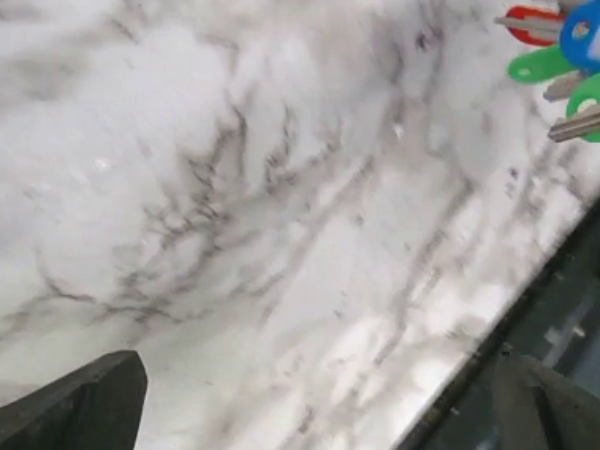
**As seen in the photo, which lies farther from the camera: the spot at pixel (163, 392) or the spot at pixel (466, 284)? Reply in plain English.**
The spot at pixel (466, 284) is the more distant one.

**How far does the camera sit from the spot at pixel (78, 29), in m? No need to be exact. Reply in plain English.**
Approximately 0.20 meters.

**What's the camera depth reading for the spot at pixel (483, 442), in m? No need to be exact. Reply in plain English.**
Roughly 0.45 meters.

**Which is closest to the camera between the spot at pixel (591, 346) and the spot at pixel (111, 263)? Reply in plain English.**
Looks like the spot at pixel (111, 263).

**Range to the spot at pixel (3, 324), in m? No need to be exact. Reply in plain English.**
Roughly 0.20 meters.

